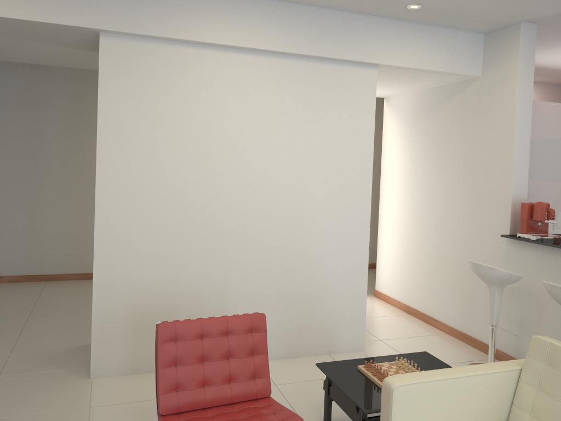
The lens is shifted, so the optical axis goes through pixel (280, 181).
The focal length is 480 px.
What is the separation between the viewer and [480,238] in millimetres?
4910

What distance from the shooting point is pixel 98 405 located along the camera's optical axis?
348cm

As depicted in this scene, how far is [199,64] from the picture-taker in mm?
4069

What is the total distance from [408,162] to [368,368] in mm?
3414

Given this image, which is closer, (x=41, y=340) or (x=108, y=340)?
(x=108, y=340)

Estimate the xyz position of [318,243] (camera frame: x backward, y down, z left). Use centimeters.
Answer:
(-451, 57, -35)

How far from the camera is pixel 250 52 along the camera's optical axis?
4212 mm

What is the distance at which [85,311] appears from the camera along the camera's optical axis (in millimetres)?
5601

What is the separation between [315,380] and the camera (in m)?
4.03

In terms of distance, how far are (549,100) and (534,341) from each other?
19.8 feet

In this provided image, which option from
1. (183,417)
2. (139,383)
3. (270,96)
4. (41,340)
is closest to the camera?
(183,417)

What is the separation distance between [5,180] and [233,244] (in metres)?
4.19

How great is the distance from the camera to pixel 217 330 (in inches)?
117

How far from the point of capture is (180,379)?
2.82m

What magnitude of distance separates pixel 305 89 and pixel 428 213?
234 cm

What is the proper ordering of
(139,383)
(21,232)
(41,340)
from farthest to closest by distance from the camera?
(21,232), (41,340), (139,383)

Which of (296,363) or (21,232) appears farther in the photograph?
(21,232)

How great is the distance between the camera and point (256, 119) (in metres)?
4.26

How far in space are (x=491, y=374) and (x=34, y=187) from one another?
631 centimetres

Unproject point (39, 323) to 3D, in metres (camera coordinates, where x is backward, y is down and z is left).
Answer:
(-5.15, 1.50, 2.56)

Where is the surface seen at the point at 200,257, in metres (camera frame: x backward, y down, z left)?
(-4.15, 0.65, 0.68)

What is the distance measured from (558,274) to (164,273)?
329 centimetres
